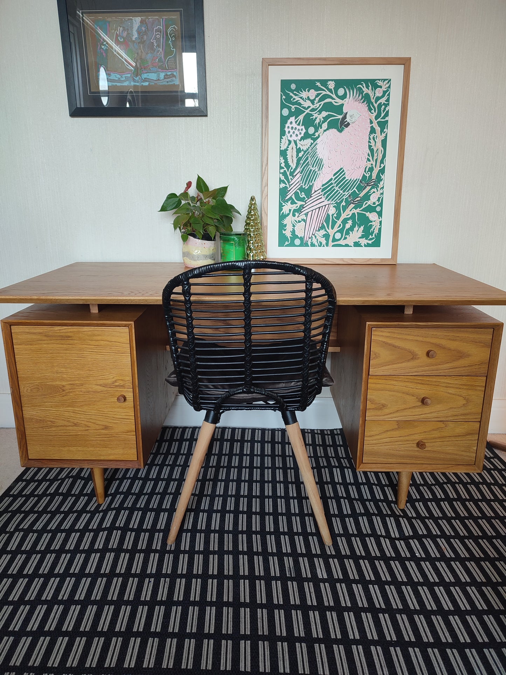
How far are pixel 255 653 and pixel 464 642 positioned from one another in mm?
489

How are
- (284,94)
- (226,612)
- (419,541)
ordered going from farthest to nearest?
(284,94)
(419,541)
(226,612)

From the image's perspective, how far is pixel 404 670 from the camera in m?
1.01

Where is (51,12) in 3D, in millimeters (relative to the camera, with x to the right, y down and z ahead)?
(-705, -1135, 1604)

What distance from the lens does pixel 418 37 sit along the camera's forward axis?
5.22ft

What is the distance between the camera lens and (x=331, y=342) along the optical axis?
172 centimetres

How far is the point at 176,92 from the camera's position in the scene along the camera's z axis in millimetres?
1656

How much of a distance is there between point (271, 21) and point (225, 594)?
1.81m

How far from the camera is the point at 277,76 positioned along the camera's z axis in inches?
63.8

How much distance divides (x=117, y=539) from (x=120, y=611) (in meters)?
0.26

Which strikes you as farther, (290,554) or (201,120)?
(201,120)

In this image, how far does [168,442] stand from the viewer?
6.28 feet

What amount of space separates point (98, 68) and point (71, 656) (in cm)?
179

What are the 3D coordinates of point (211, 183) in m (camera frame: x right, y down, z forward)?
(-0.16, -0.59, 1.75)

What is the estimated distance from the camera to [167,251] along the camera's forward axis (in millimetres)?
1815

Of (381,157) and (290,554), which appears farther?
(381,157)

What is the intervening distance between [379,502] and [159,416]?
811mm

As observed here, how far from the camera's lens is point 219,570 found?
127 cm

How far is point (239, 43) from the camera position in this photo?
1.61 m

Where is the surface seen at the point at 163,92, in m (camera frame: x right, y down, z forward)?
(-0.32, -0.88, 1.66)

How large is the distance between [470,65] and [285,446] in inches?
61.4

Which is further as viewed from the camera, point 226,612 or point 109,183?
point 109,183

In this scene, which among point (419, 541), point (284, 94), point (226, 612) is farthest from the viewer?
point (284, 94)
